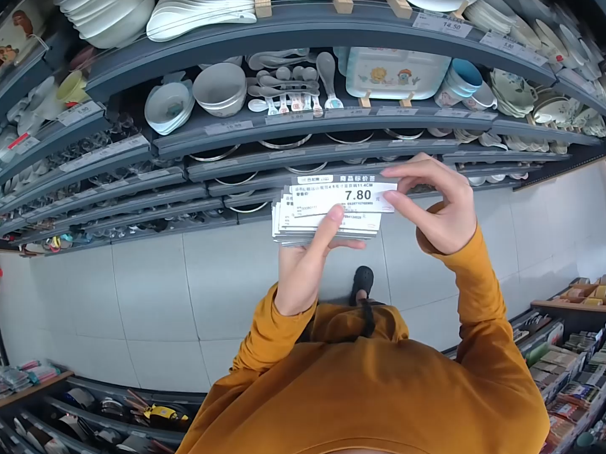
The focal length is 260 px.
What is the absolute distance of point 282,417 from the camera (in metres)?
0.216

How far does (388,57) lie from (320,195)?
37.9 centimetres

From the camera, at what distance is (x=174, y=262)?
1.455m

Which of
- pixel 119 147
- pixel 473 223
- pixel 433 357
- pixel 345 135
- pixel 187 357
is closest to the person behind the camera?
pixel 473 223

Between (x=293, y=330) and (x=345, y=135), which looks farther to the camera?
(x=345, y=135)

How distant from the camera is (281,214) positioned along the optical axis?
0.797 ft

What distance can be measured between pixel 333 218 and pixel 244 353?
0.258 meters

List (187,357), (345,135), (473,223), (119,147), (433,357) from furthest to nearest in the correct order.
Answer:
1. (187,357)
2. (345,135)
3. (119,147)
4. (433,357)
5. (473,223)

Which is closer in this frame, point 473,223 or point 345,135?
point 473,223

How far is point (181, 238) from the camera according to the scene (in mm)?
1466

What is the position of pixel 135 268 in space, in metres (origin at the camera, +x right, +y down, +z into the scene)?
(-1.106, 0.278, 1.434)

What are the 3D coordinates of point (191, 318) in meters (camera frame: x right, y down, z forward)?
(-0.688, 0.562, 1.421)

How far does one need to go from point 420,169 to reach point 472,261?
0.120 meters

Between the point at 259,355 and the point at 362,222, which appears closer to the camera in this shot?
the point at 362,222

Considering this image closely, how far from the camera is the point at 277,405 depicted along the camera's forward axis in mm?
239

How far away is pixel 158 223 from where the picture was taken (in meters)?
1.253

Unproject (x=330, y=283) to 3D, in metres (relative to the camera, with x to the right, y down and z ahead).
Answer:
(0.156, 0.320, 1.439)

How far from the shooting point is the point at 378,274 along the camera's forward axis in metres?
1.496

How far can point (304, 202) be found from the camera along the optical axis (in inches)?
9.53

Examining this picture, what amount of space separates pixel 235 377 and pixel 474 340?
1.218 feet

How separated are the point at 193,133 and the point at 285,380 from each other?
0.492m

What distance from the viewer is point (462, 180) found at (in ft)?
0.659

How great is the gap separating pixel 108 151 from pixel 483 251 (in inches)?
27.47
